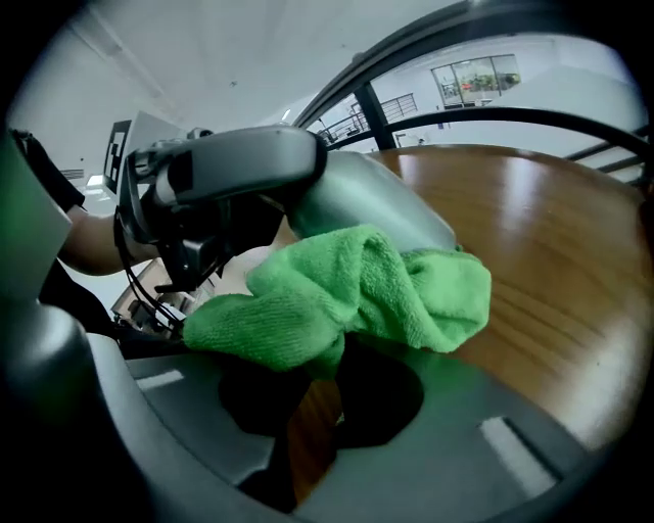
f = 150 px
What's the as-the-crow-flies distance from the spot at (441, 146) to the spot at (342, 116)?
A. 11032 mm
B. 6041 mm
B. 6041 mm
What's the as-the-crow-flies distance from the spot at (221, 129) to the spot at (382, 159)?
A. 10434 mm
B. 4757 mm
B. 4757 mm
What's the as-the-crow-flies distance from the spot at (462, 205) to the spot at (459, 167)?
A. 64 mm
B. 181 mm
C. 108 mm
C. 108 mm
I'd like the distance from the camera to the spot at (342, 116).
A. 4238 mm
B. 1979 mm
A. 4238 mm
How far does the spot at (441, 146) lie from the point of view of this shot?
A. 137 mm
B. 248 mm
B. 248 mm
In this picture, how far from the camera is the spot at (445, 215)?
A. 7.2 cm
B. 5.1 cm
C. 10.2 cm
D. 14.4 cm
D. 14.4 cm
